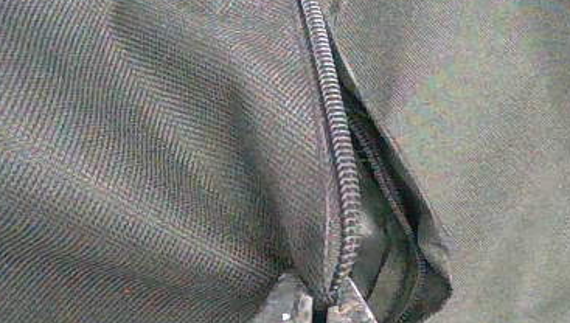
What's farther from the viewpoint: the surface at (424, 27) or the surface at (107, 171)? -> That would be the surface at (424, 27).
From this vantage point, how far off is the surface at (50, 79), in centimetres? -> Maybe 16.8 cm.
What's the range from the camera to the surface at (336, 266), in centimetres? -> I'd estimate 13.2 cm.
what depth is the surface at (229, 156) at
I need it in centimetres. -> Depth: 17.7 cm.
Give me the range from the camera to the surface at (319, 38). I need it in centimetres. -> It's 15.9 cm away.
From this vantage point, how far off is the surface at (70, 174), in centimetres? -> Approximately 17.0 cm.
